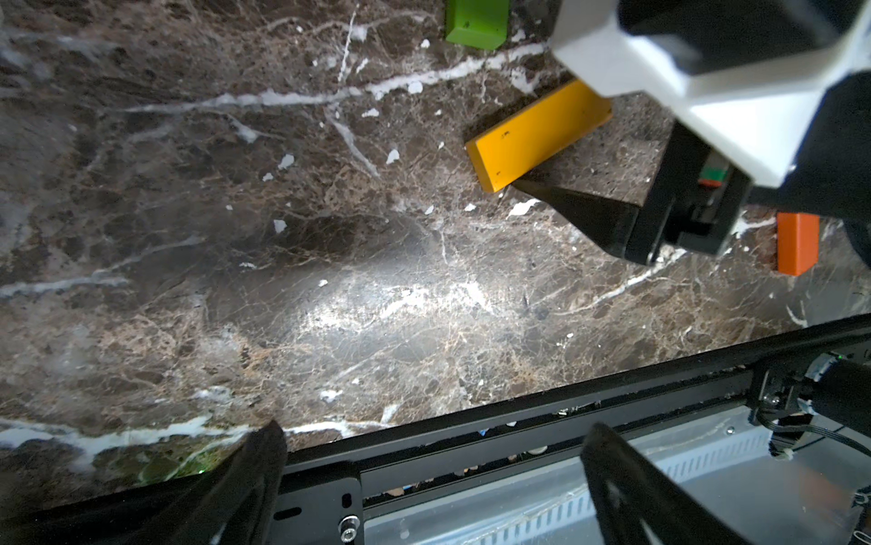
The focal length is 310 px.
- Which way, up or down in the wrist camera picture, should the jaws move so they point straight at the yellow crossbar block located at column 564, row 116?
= up
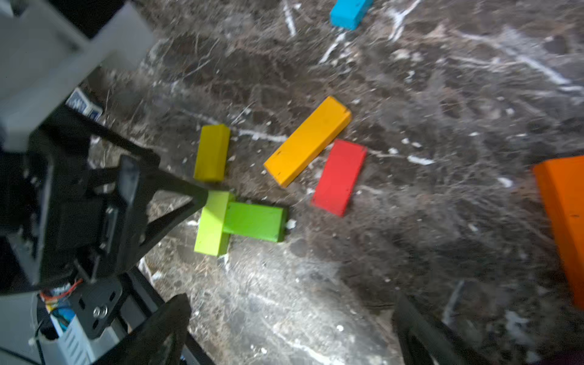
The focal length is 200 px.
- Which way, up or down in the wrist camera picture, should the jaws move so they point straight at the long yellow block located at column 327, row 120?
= up
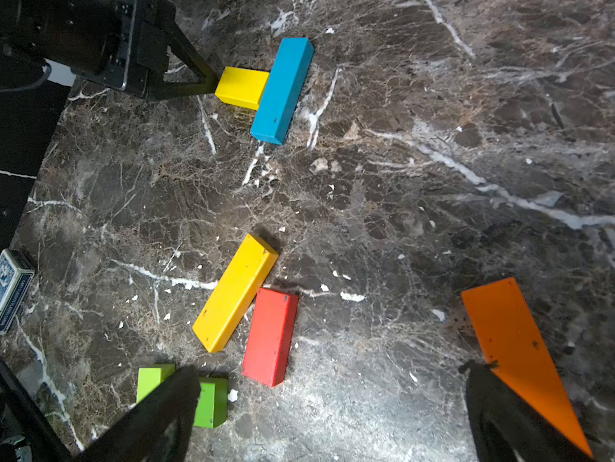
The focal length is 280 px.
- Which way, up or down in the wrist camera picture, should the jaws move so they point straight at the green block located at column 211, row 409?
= down
